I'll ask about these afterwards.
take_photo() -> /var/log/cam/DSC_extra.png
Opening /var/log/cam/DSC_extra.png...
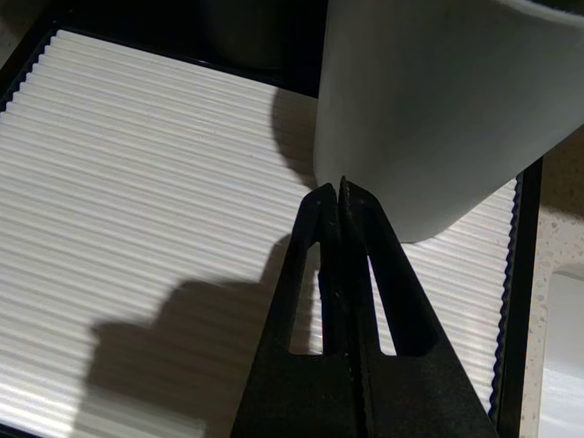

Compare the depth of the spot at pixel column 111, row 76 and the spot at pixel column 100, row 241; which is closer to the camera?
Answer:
spot at pixel column 100, row 241
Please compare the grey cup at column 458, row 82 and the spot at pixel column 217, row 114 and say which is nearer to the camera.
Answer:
grey cup at column 458, row 82
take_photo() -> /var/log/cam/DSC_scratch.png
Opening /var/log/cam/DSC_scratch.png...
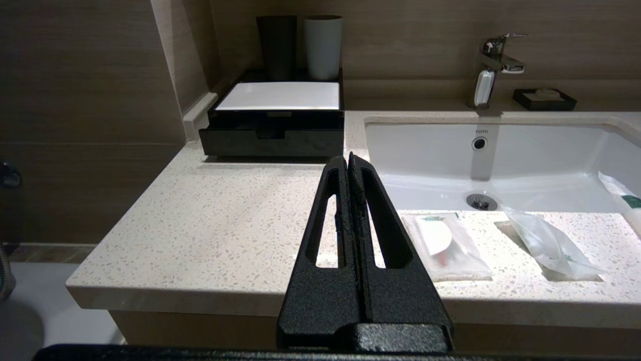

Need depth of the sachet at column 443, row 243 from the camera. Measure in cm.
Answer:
33.9
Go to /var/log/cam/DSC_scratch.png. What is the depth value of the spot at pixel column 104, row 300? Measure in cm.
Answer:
32.6
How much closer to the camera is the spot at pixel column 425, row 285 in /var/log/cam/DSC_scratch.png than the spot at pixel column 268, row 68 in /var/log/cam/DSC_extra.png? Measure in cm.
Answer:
12.2
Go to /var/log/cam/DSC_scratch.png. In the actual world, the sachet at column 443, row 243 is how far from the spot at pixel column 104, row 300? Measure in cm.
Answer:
35.1
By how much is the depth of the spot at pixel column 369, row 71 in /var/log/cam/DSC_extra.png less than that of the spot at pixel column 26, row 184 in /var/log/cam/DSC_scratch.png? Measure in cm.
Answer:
54.9
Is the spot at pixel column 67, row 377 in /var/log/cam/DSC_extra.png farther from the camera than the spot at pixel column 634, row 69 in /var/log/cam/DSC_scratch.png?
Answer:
No
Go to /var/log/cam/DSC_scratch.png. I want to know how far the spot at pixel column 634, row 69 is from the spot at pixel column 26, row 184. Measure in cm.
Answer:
126.6
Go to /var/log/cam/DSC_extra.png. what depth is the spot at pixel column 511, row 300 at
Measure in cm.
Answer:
17.1
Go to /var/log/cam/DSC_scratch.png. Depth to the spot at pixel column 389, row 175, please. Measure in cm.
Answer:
69.9
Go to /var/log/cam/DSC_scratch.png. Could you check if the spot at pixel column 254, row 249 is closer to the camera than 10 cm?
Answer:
No
